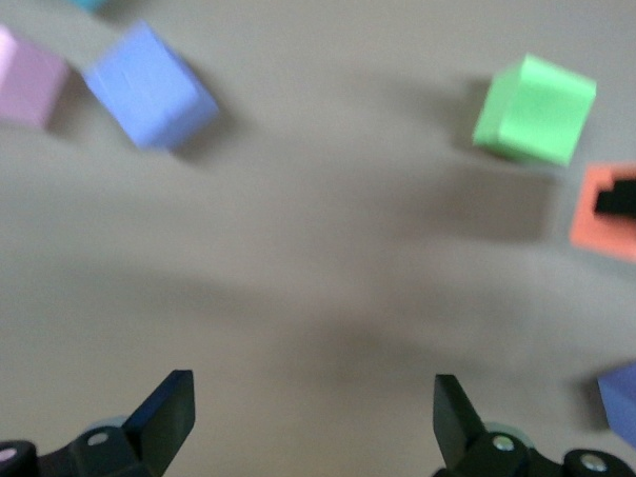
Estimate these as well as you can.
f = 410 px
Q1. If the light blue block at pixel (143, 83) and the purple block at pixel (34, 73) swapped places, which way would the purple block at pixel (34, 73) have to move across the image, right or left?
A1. right

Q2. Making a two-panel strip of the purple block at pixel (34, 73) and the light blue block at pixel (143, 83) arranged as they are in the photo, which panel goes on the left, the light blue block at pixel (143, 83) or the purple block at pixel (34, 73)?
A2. the purple block

